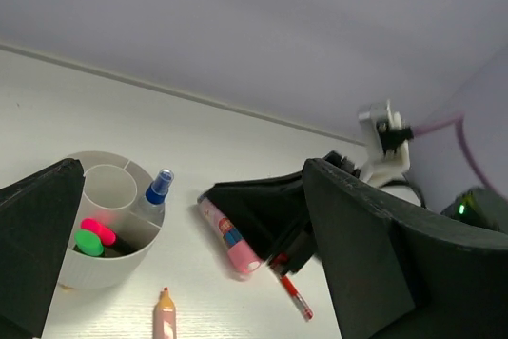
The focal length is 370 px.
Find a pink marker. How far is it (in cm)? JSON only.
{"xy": [243, 256], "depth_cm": 51.8}
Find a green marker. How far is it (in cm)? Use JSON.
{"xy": [87, 245], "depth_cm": 36.0}
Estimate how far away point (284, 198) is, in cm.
29.5
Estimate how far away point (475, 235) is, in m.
0.069
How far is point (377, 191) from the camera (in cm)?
10.3
